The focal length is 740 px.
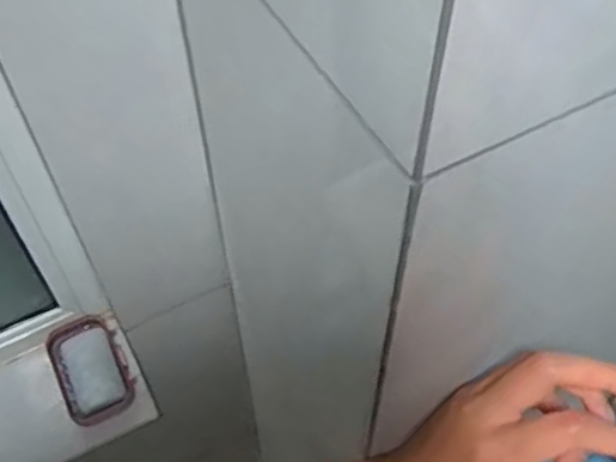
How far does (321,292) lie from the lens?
673mm

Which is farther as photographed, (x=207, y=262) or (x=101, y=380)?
(x=101, y=380)

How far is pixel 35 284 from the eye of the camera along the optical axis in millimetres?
812

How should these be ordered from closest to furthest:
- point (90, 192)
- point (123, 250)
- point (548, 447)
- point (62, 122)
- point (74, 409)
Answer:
point (548, 447) < point (62, 122) < point (90, 192) < point (123, 250) < point (74, 409)

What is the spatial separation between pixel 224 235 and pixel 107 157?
5.50 inches

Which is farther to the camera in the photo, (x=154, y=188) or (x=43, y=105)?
(x=154, y=188)

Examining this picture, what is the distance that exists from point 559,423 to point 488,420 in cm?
3.6

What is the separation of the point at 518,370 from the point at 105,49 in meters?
0.30

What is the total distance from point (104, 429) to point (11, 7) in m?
0.55

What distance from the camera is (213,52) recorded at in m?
0.46

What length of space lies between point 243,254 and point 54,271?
289mm

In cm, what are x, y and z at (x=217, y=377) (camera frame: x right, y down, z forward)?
(-11.0, 17.6, 88.2)

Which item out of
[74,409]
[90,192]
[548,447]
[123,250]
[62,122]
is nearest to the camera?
[548,447]

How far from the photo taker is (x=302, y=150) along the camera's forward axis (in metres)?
0.56

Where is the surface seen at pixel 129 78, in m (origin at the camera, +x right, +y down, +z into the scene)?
(-0.109, -0.093, 0.443)

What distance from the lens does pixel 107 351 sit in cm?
83.4

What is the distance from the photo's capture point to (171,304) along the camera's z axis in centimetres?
64.9

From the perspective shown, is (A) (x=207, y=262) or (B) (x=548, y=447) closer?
(B) (x=548, y=447)

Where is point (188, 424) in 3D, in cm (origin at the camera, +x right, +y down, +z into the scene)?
(-14.5, 23.3, 88.3)

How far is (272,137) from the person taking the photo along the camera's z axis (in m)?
0.54

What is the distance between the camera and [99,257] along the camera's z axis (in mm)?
573

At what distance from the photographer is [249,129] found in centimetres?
52.3

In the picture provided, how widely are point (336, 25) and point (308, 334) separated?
31.0cm
